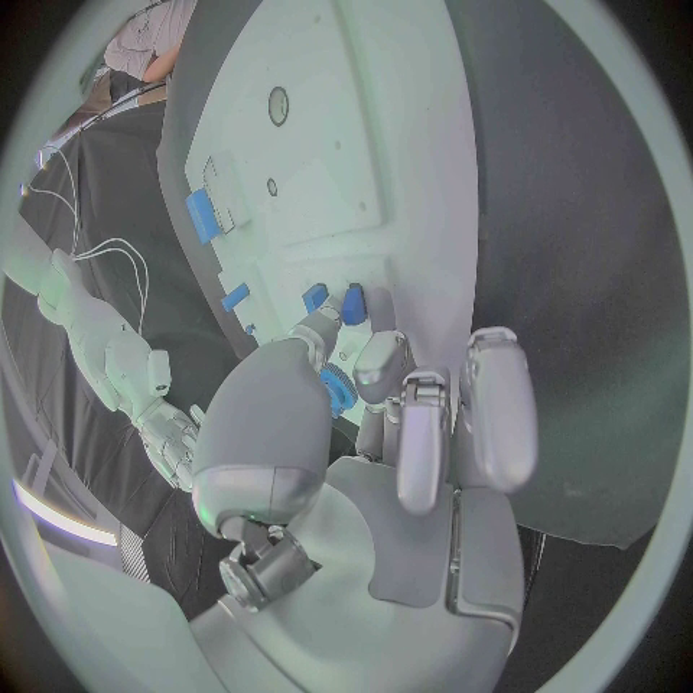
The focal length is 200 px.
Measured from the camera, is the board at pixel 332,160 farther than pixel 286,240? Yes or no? No.
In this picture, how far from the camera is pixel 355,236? ~0.119 m.
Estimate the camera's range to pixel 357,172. ~0.089 m.
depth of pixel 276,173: ~0.120 m.
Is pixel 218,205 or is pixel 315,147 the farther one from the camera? Pixel 218,205.
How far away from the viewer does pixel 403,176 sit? ~0.084 m.
